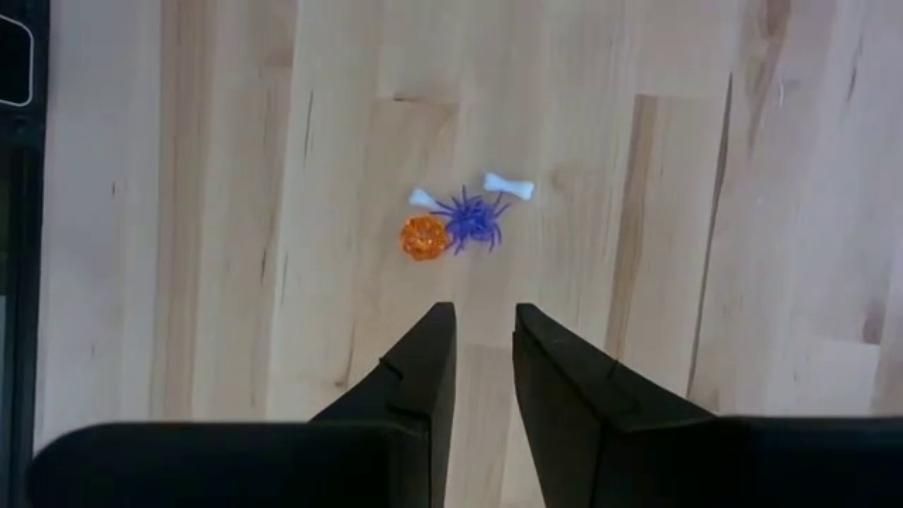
Query: Give the depth of the orange pumpkin located at [419, 237] relative to the camera.
(1) 0.090 m
(2) 0.234 m
(3) 0.145 m
(4) 0.377 m
Result: 2
Query: Give the depth of the purple spider located at [470, 219] relative to the camera.
(1) 0.370 m
(2) 0.234 m
Result: 2
Query: gripper aperture needed for the orange pumpkin located at [419, 237]?
(1) 0.024 m
(2) 0.035 m
Result: 1
